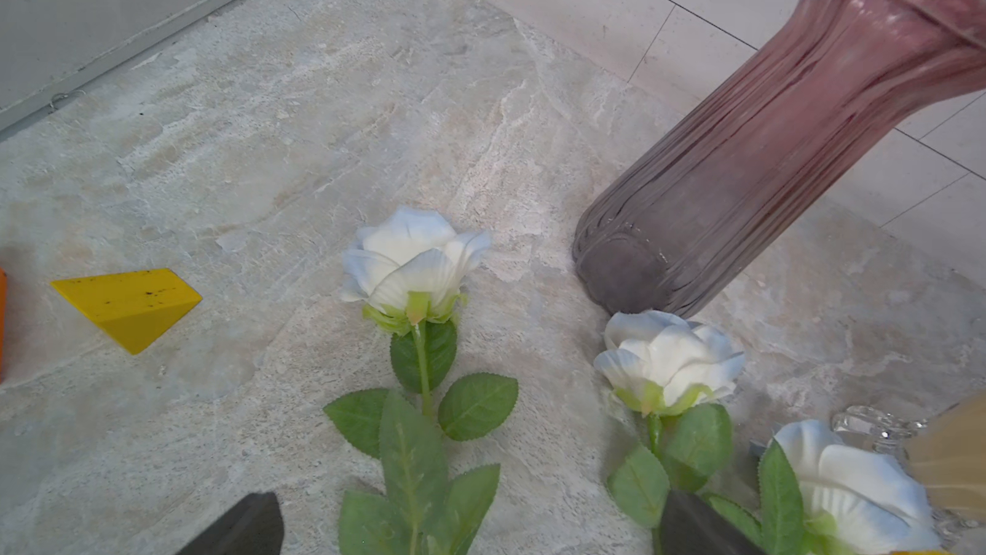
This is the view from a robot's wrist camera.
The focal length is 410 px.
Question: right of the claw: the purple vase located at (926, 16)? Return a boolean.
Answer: True

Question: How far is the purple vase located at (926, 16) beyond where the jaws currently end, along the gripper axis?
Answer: 10.1 centimeters

